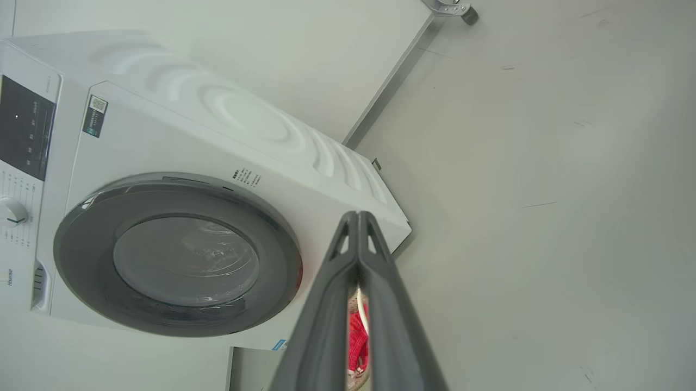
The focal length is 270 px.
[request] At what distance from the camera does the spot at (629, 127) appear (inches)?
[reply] 15.6 inches.
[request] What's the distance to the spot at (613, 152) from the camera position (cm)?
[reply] 40.0 centimeters.
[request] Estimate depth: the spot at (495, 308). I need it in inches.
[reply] 17.7 inches.
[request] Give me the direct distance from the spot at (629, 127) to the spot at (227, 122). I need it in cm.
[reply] 66.4 centimeters.
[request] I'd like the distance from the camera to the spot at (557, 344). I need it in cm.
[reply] 35.9 centimeters.
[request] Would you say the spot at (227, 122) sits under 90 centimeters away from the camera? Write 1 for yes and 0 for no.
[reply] 1
